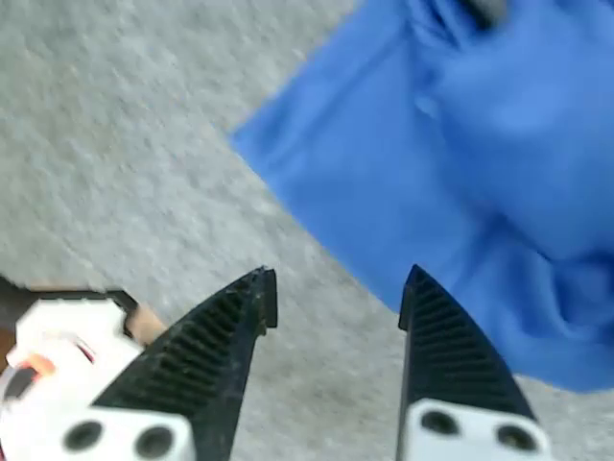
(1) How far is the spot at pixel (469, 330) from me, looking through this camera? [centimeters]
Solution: 9.9 cm
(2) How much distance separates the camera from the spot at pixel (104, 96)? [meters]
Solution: 0.168 m
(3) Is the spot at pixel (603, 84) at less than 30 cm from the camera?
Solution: yes
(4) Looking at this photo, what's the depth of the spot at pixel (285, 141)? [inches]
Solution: 6.7 in
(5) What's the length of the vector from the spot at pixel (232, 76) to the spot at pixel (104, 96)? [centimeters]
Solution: 5.2 cm
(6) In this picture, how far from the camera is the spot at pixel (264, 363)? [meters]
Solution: 0.253 m
